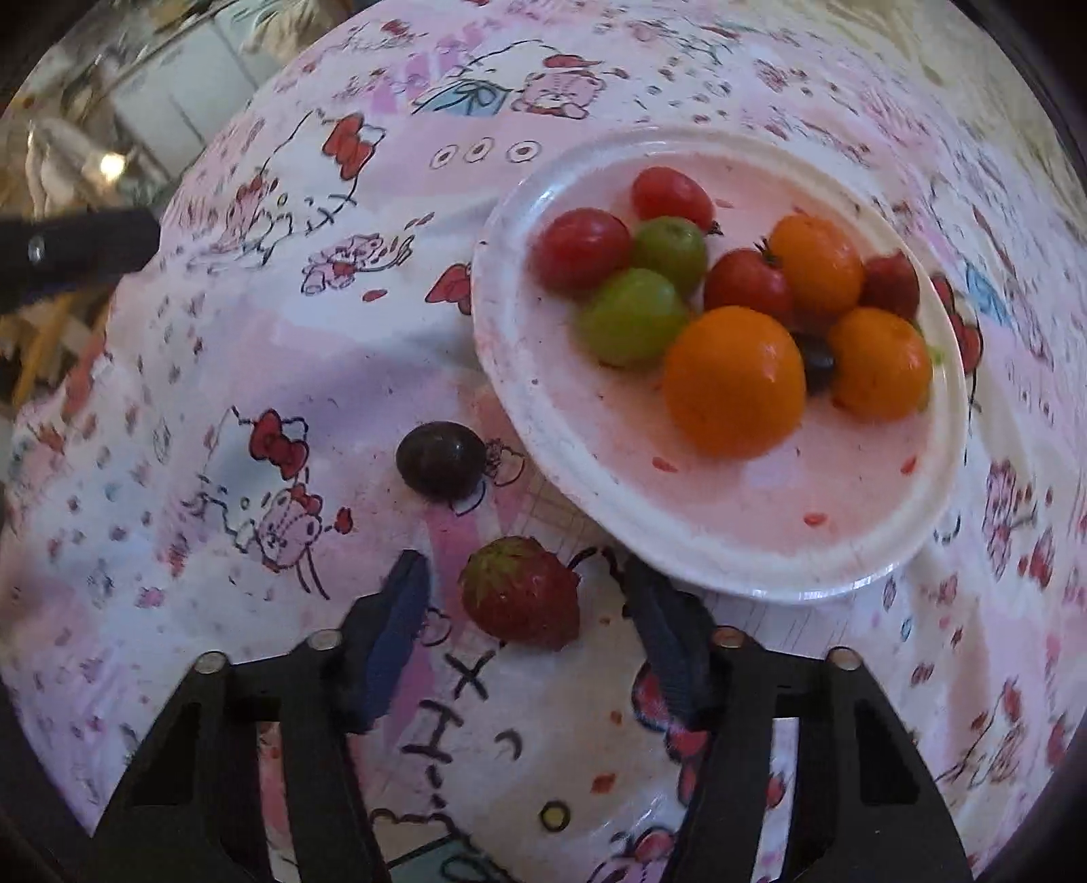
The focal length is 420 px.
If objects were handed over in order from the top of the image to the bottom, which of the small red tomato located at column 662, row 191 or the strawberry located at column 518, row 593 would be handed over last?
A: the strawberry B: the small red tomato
A: the strawberry
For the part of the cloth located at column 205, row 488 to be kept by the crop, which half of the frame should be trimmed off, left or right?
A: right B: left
A: right
